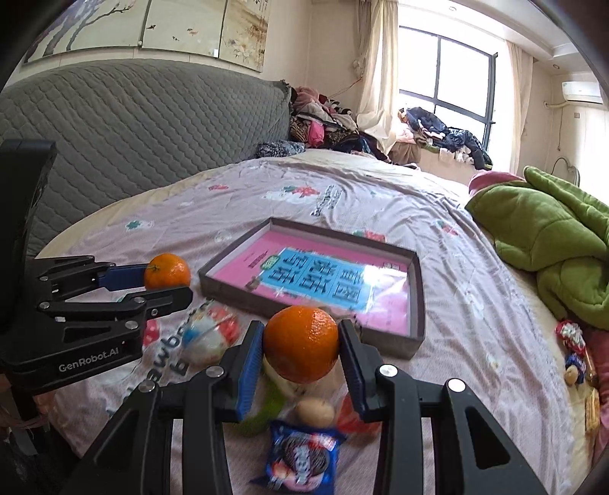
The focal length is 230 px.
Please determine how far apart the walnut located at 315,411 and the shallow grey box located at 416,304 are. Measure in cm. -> 21.3 cm
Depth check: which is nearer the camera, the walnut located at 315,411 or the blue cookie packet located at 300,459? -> the blue cookie packet
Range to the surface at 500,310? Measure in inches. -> 11.8 in
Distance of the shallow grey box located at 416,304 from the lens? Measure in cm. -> 30.0 cm
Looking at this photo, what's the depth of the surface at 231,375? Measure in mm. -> 72 mm
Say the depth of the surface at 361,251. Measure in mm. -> 431 mm
